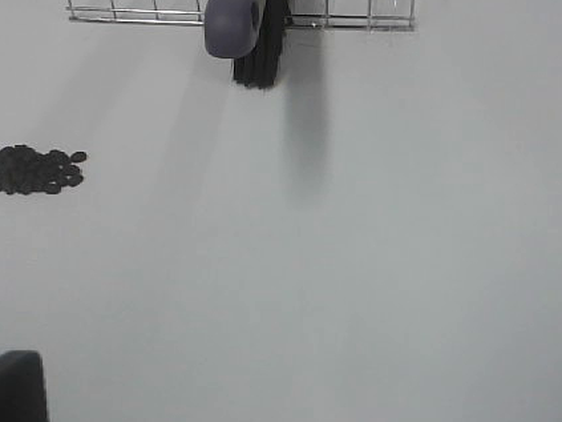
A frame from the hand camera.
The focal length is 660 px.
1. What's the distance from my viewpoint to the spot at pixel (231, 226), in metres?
0.441 metres
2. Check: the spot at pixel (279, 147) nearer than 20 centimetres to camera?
Nope
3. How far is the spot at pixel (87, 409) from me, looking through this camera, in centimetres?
36.4 centimetres
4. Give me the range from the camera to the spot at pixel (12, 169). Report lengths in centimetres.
48.0 centimetres
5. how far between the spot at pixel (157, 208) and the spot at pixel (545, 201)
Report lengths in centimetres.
26.3 centimetres
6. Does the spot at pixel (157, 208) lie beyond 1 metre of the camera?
Nope
